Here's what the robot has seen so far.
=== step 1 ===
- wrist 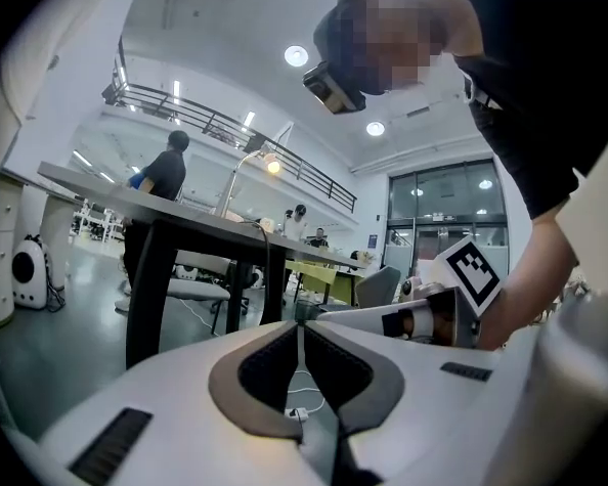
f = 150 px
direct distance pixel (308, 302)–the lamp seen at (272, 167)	1.7 m.
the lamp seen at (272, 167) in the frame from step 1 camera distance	0.6 m.
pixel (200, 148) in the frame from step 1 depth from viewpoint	2.5 m.
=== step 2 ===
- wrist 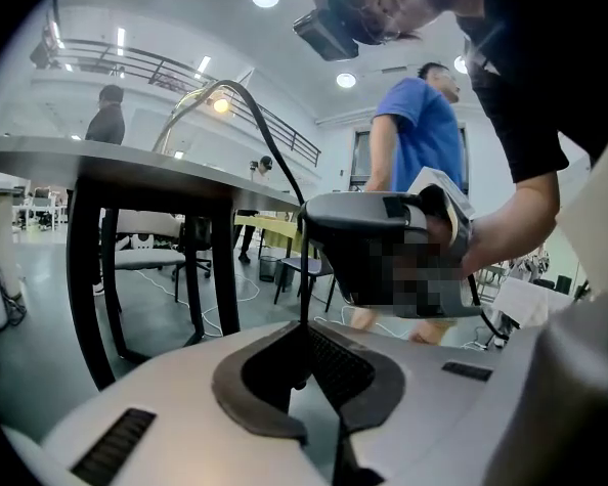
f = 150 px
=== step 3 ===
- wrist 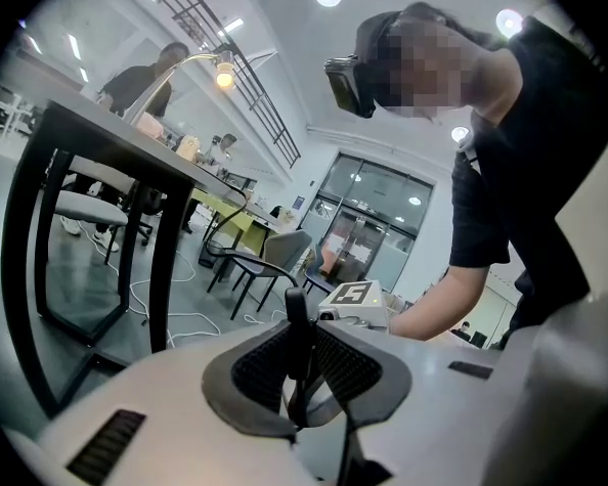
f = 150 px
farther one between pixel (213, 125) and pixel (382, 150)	Pixel (382, 150).
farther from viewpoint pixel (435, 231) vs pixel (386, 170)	Pixel (386, 170).
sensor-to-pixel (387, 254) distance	4.1 m.
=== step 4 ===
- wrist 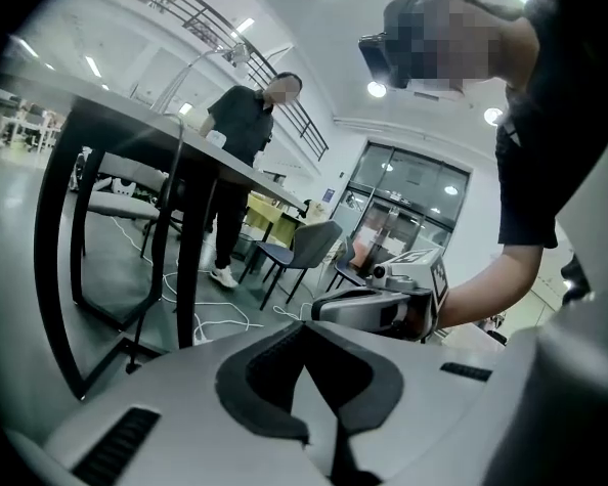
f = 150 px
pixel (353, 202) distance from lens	4.6 m.
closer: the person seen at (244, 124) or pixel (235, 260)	The person seen at (244, 124).
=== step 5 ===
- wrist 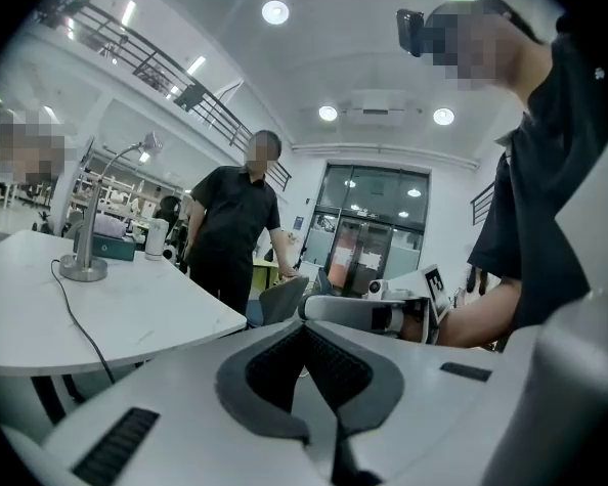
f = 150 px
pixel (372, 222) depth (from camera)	4.3 m.
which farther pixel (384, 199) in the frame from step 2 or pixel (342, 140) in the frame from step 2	Pixel (342, 140) in the frame from step 2.
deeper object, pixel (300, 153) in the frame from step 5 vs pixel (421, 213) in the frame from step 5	Pixel (300, 153) in the frame from step 5.
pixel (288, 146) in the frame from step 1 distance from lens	4.1 m.
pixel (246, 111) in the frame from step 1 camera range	4.3 m.
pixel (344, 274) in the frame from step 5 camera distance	4.4 m.
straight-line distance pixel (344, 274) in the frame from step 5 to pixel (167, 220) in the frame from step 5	4.2 m.
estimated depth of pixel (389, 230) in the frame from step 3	4.2 m.
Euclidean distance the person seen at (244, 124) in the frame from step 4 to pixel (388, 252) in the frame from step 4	4.3 m.
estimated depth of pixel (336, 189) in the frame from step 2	4.8 m.
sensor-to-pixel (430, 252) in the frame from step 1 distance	3.5 m.
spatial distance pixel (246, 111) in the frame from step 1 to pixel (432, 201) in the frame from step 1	6.7 m.
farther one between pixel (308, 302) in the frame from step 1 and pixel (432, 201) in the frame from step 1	Pixel (432, 201) in the frame from step 1.
